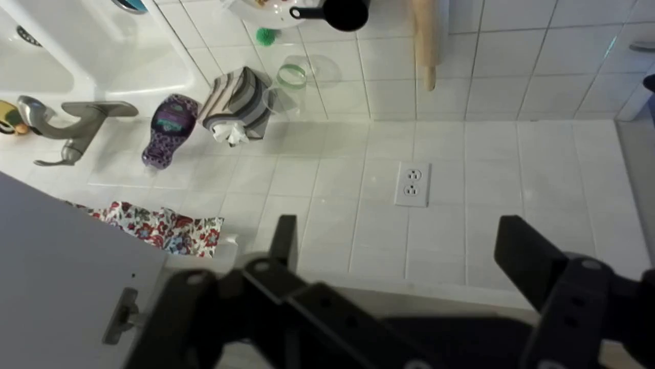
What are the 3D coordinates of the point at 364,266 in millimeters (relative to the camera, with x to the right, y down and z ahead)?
(73, 169, 784)

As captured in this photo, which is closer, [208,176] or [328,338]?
[328,338]

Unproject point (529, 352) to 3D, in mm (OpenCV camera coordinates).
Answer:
(40, 33, 74)

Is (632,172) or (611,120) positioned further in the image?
(611,120)

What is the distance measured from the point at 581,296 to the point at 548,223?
75.8 cm

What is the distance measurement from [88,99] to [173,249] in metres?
0.591

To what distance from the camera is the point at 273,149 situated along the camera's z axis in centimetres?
100.6

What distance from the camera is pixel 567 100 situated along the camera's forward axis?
2.664ft

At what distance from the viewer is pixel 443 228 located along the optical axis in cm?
79.1

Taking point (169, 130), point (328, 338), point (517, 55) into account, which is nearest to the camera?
point (328, 338)

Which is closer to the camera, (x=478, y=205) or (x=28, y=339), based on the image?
(x=28, y=339)

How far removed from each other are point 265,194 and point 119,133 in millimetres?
579

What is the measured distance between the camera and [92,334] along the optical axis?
415 mm

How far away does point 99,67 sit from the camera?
3.395ft

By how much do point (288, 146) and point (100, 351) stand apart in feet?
2.178

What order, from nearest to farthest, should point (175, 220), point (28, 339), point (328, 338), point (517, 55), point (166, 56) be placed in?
1. point (328, 338)
2. point (28, 339)
3. point (517, 55)
4. point (175, 220)
5. point (166, 56)

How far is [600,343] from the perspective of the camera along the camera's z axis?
80mm

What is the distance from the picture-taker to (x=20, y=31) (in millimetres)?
1068

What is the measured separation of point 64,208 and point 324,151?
62.9cm

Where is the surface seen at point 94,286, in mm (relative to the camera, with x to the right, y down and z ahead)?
(-263, 113, 423)

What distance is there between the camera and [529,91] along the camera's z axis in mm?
811

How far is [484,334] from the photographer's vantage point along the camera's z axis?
8.9 centimetres

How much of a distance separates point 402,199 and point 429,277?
0.186 meters
